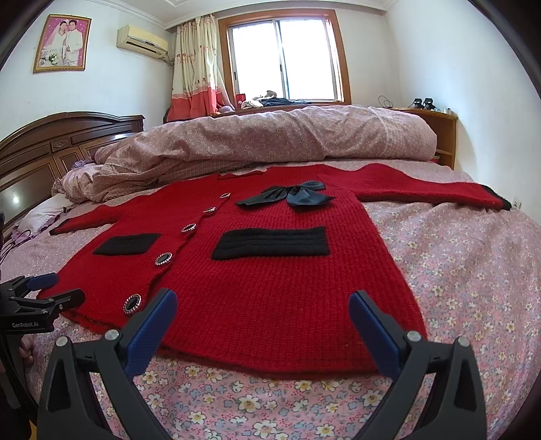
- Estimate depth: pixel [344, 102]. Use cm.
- Approx. 208.7 cm.
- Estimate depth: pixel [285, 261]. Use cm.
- Approx. 18.5 cm.
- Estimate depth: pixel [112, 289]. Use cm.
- Approx. 16.5 cm.
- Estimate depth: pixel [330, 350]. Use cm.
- Approx. 10.6 cm.
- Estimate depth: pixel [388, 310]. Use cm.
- Approx. 11.3 cm.
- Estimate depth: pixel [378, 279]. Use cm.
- Approx. 13.9 cm.
